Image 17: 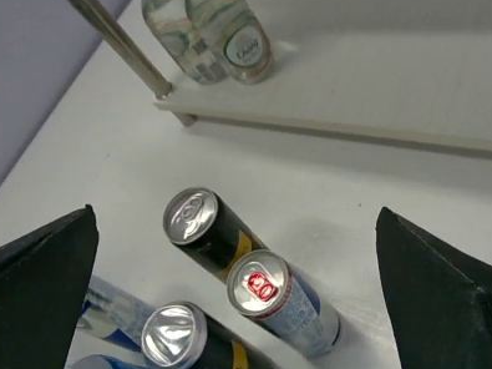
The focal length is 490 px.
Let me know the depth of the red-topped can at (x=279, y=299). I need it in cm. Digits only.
35.7
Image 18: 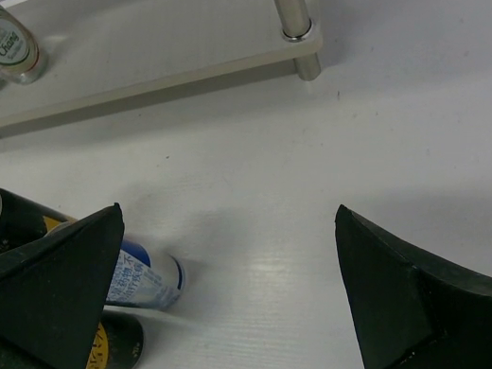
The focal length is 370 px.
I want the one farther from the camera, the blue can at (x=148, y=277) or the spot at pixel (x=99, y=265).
blue can at (x=148, y=277)
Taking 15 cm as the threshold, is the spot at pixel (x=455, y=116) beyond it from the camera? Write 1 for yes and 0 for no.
1
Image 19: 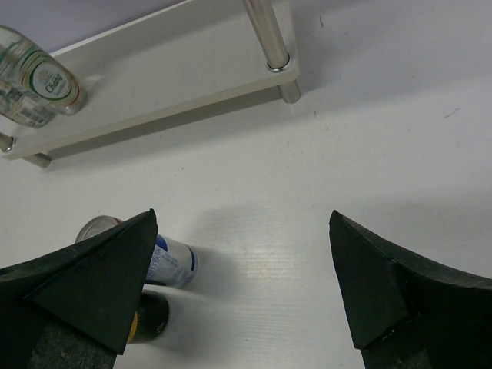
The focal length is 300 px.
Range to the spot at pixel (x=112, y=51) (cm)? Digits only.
48.7
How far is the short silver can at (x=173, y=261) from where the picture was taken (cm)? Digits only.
31.6
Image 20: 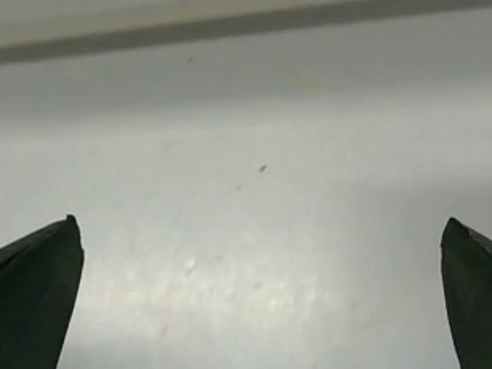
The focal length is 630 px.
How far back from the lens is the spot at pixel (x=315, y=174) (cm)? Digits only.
29.7
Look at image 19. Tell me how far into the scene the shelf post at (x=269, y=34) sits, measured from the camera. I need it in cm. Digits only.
30.7
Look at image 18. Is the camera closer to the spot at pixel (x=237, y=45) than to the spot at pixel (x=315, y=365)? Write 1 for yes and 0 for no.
0
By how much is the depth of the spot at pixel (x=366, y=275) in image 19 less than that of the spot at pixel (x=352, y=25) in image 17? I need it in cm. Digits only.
46.2
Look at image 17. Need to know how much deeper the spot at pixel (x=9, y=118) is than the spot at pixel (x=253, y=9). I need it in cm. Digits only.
19.2
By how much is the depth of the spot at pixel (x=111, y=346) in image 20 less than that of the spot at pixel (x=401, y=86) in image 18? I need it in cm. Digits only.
5.0
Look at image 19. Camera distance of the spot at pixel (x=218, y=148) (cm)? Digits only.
41.9
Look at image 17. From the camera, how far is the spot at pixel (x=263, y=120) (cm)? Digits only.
56.5
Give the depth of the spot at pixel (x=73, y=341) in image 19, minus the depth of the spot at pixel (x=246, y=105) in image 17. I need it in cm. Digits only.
-49.2
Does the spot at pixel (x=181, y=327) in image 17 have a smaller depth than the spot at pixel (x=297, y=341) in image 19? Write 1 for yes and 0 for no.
0
